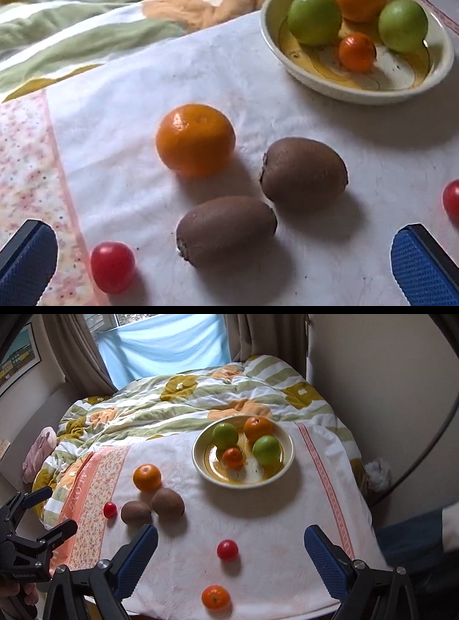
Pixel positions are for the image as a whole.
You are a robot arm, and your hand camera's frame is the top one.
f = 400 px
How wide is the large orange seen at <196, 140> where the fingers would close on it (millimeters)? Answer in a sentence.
The real width of the large orange seen at <196, 140> is roughly 58 mm.

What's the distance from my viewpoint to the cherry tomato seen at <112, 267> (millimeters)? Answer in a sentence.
Relative to the camera, the cherry tomato seen at <112, 267> sits at a depth of 231 mm.

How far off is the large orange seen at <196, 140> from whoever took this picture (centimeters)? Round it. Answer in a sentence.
Looking through the camera, the large orange seen at <196, 140> is about 27 cm away.

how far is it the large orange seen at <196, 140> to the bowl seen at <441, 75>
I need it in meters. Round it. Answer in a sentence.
A string stretched from the large orange seen at <196, 140> to the bowl seen at <441, 75> would measure 0.22 m.

